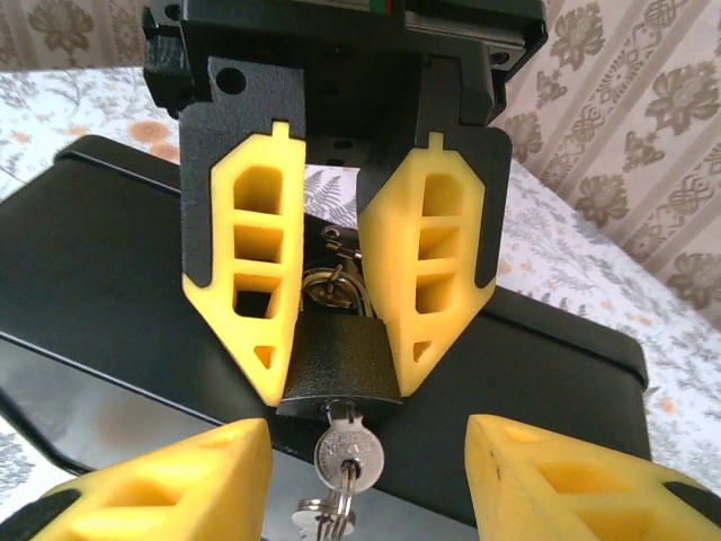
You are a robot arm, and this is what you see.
> Is it true that the part of the black box at [101, 282] is anywhere but the right half of the image?
A. no
B. yes
B.
> Suppose the black box at [101, 282] gets nudged to the left in the picture; would it end up more centred?
A. yes
B. no
B.
